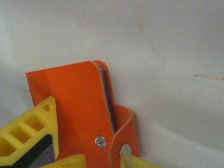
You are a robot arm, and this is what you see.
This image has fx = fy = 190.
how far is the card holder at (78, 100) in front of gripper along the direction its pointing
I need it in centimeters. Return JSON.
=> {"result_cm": 3.8}
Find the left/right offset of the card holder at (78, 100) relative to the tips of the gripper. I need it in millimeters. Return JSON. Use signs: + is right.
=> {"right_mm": -16}
